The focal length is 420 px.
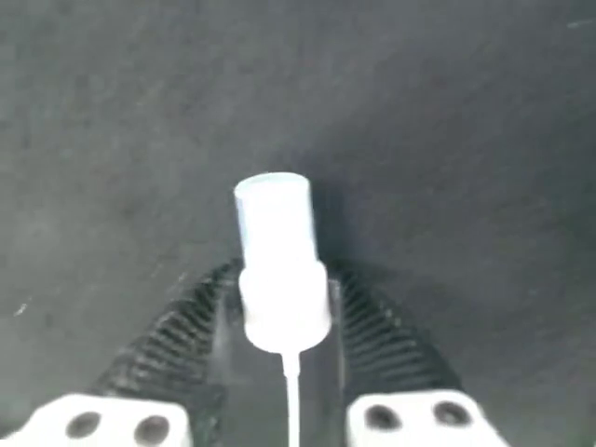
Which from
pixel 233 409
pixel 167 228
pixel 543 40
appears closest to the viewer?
pixel 543 40

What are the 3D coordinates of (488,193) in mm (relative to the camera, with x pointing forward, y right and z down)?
(106, 49, -6)

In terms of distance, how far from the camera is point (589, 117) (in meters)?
0.097

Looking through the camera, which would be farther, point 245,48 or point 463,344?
point 463,344

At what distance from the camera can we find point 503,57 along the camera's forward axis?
93 millimetres

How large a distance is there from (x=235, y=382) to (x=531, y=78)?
0.397 feet

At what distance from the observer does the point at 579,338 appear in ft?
0.408

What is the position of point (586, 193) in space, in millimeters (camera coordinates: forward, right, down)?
(105, 73, -6)

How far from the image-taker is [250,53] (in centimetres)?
9.5

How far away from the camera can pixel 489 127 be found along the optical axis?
9.9 centimetres

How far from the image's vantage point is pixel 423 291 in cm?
12.0

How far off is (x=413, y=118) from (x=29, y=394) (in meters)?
0.155

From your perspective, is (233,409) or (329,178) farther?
(233,409)

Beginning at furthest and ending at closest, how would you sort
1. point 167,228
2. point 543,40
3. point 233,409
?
point 233,409 > point 167,228 > point 543,40

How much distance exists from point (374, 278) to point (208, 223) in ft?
0.161

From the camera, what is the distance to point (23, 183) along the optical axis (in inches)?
4.41

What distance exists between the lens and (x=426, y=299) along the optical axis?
0.121 metres

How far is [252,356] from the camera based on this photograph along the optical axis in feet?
0.442

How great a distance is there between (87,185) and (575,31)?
121mm

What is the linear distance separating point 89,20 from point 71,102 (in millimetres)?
20

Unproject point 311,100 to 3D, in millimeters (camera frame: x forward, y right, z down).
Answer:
(99, 4, -28)

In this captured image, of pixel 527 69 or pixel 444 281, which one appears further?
pixel 444 281

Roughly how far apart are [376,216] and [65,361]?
0.112 meters
